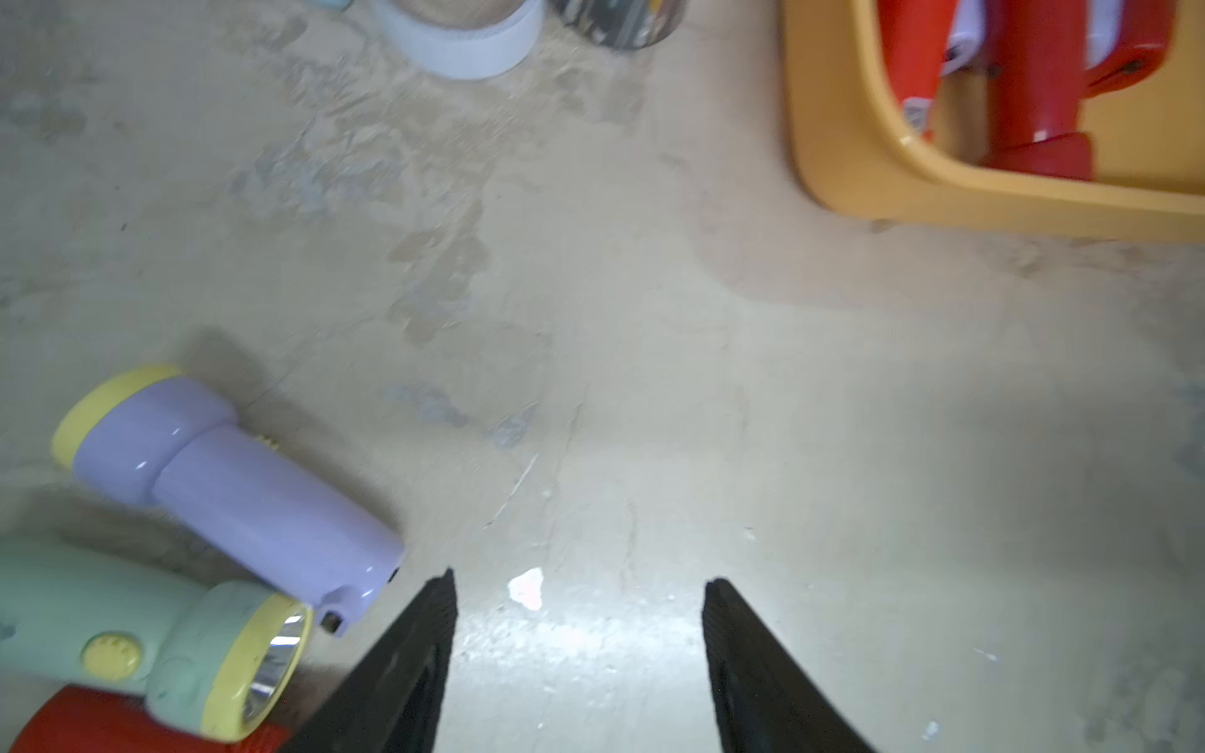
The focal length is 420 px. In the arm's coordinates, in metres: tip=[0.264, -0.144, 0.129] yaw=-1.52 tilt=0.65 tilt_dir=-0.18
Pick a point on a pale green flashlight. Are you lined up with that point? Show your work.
Pale green flashlight: pixel (130, 639)
Where the gripper would land if lowered straight down: (546, 516)
Offset right in the image ~ -0.145 m
Offset up in the image ~ -0.029 m
Image right, in the arm's axes = (cos(yaw), sin(yaw)) = (cos(-1.52), sin(-1.52)) = (0.051, -0.999)
Image up, in the arm's axes = (-sin(yaw), cos(yaw)) = (0.999, 0.051)
Move = offset right * image right + offset up * image up = -0.145 * (0.051, -0.999) + (-0.029) * (0.999, 0.051) = (-0.036, 0.143) m
Target = tip + move = (0.264, -0.144) + (-0.036, 0.143) = (0.228, -0.001) m
Length of the move = sqrt((-0.036)**2 + 0.143**2) = 0.147 m
Lined up (within 0.02 m)? 0.147 >= 0.02, so no
